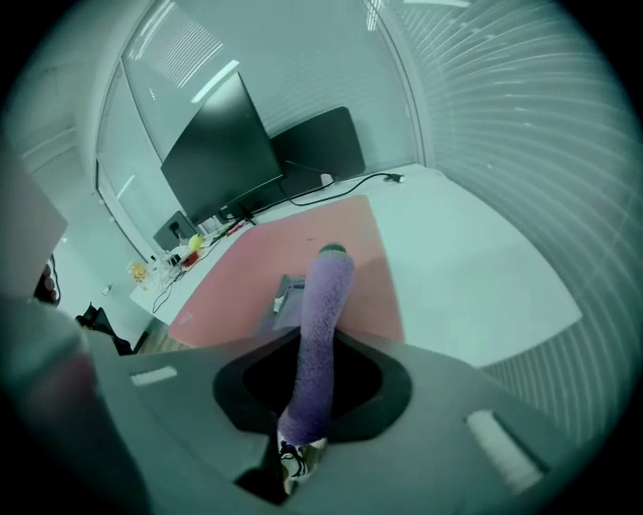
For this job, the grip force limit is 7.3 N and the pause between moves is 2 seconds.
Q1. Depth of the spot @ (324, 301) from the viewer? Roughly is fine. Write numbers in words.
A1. ninety-seven millimetres

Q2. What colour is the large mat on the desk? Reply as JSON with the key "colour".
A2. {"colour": "pink"}

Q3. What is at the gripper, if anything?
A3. A long, fuzzy object that looks like a soft toy is at the gripper.

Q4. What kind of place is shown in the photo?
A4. It looks like an office, with a desk and a monitor by glass panels.

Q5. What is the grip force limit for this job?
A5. 7.3 N

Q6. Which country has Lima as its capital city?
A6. Peru

